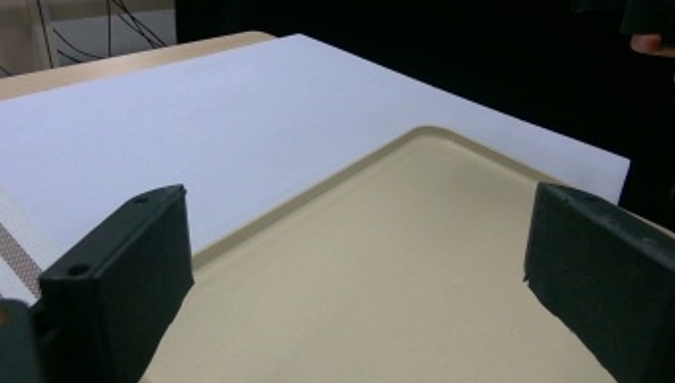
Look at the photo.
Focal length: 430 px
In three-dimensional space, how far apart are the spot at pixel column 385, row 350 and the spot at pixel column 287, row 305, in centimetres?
6.4cm
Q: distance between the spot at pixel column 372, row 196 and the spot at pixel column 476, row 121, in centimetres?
24.8cm
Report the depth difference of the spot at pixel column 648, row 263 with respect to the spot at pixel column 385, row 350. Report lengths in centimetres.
-18.1cm
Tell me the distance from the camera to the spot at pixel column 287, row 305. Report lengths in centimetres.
26.4cm
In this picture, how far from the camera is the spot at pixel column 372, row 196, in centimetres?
36.8cm
